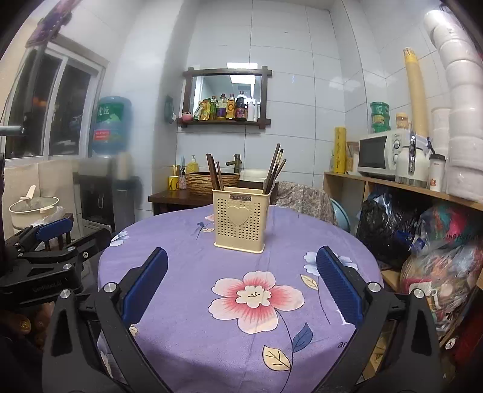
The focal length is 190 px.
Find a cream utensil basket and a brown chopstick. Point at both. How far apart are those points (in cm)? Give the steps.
Cream utensil basket: at (240, 209), depth ≈ 44.6 cm
Brown chopstick: at (222, 189), depth ≈ 49.6 cm
Gap in the image plane ≈ 7.1 cm
Depth gap = 49.6 - 44.6 = 5.0 cm
Distance = √(gap in the image plane² + depth gap²) = √(7.1² + 5.0²) = 8.7 cm
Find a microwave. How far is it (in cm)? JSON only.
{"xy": [379, 149], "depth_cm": 81.5}
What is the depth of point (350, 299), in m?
0.07
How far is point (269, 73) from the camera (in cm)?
132.6
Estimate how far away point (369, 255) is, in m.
0.41
